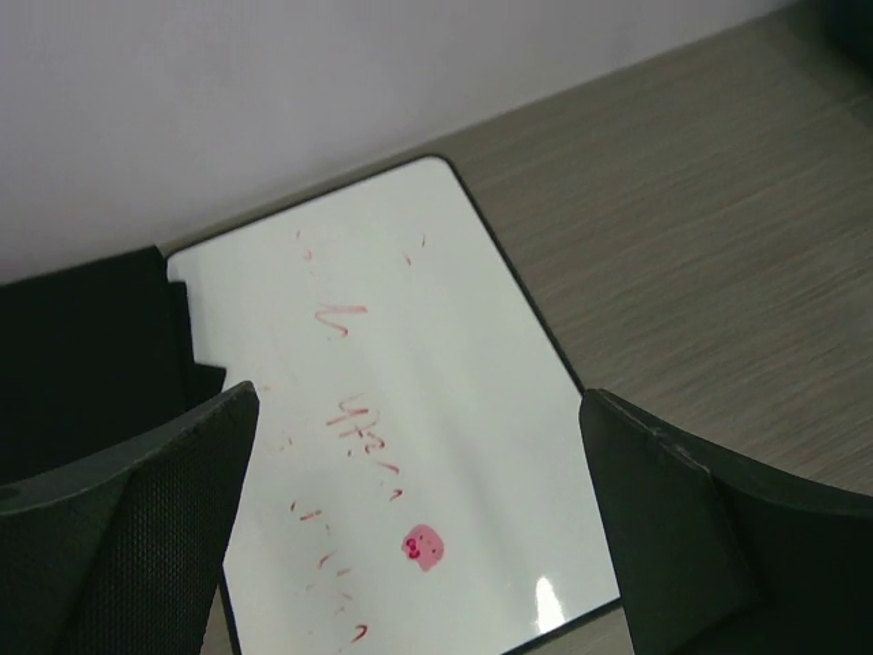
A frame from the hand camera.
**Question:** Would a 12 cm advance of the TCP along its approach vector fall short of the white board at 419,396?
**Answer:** Yes.

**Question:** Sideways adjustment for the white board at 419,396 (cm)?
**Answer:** left by 1.0

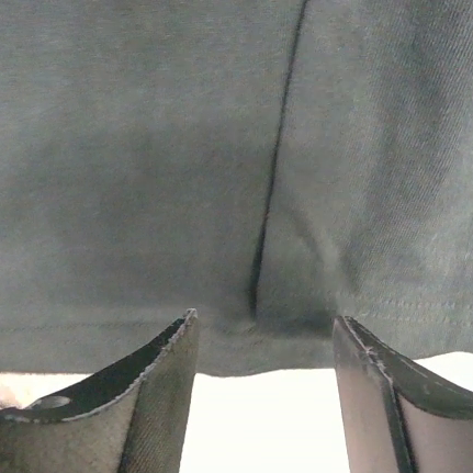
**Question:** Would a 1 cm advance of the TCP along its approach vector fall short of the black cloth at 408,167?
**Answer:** Yes.

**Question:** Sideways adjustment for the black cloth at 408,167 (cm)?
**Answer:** right by 4.4

